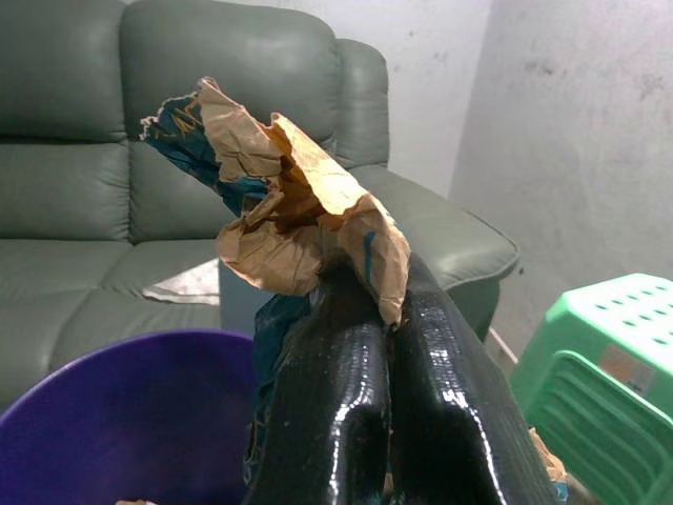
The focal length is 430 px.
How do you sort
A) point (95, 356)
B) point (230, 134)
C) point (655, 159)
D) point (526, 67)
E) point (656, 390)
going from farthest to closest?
1. point (526, 67)
2. point (655, 159)
3. point (656, 390)
4. point (95, 356)
5. point (230, 134)

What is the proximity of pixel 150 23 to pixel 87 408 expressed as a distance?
3.034ft

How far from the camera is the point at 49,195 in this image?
986 mm

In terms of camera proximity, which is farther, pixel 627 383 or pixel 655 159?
pixel 655 159

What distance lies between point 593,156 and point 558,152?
0.351ft

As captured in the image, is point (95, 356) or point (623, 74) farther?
point (623, 74)

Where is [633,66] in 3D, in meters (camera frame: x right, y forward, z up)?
(0.617, 0.886, 0.371)

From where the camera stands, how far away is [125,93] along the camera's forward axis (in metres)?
1.024

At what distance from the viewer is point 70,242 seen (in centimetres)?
98.9

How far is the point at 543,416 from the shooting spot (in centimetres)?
64.3

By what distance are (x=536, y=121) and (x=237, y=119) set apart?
4.061 feet

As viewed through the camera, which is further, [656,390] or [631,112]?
[631,112]

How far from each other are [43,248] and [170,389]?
2.227 ft

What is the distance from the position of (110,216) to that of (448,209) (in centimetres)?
79.4

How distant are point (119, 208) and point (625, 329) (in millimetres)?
1050

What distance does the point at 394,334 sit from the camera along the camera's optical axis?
6.7 centimetres

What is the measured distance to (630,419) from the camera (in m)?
0.539

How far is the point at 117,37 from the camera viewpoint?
1010 mm

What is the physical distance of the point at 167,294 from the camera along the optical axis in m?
0.831

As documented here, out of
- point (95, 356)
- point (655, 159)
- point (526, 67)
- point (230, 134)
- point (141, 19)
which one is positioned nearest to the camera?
point (230, 134)

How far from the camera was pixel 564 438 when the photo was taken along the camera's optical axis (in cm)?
61.9

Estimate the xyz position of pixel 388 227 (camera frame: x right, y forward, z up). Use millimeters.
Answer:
(8, 70, 3)

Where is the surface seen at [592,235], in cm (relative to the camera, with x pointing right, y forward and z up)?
(58.2, 96.7, 2.4)
